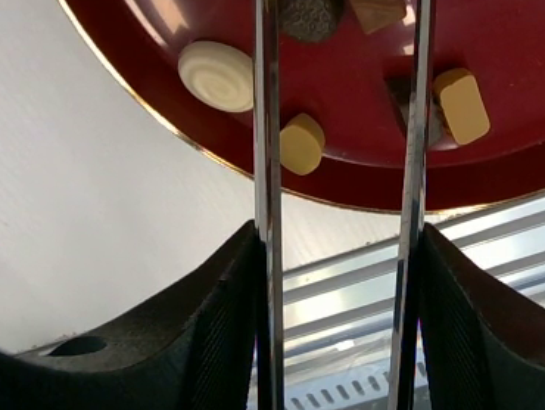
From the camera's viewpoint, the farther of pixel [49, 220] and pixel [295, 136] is pixel [49, 220].
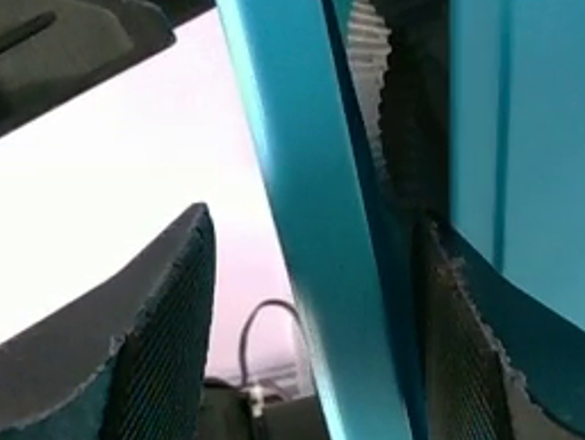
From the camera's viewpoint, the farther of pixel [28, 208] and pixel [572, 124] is pixel [28, 208].
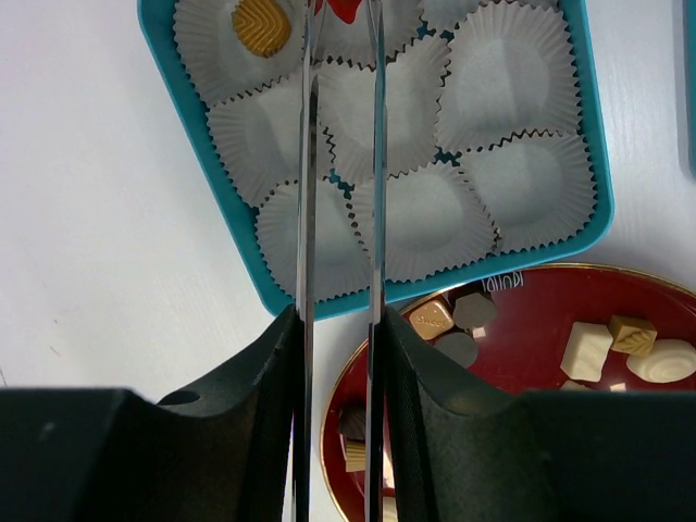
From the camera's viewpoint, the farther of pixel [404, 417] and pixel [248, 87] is pixel [248, 87].
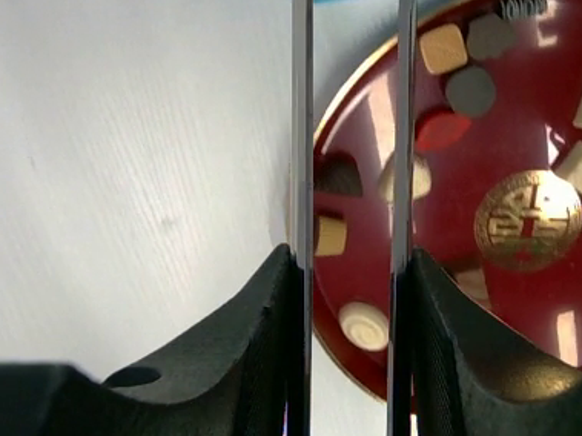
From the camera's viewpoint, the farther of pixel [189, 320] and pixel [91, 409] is pixel [189, 320].
